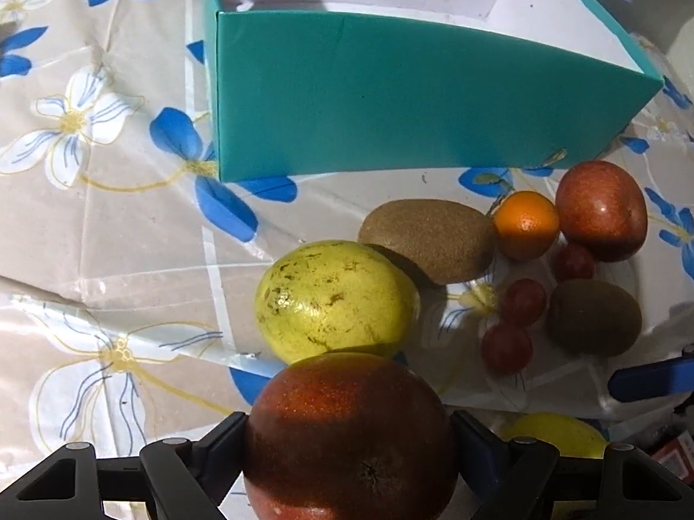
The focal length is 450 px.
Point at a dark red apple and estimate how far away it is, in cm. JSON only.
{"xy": [347, 454], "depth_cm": 10.9}
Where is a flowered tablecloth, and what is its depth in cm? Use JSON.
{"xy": [49, 217], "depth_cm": 20.5}
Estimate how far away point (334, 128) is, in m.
0.216
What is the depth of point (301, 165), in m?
0.239
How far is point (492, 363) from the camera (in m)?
0.217
